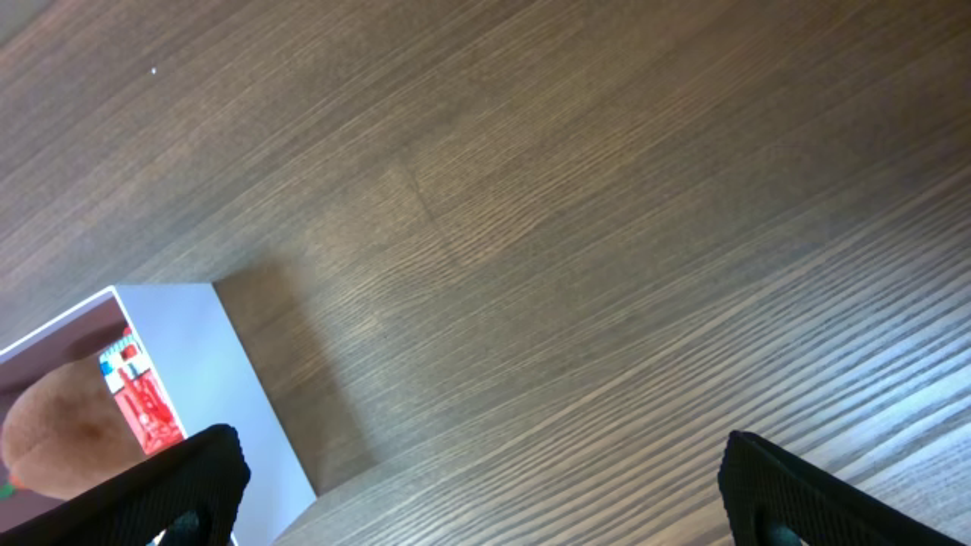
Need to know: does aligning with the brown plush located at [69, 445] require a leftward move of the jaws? Yes.
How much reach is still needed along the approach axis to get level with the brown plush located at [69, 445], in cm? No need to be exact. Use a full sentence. For the fingertips to be even with the brown plush located at [69, 445], the arm must advance 17cm.
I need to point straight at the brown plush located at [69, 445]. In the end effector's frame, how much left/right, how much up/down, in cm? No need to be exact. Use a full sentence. The in-plane displacement from the gripper axis to the brown plush located at [69, 445] amounts to 27cm left and 17cm down.
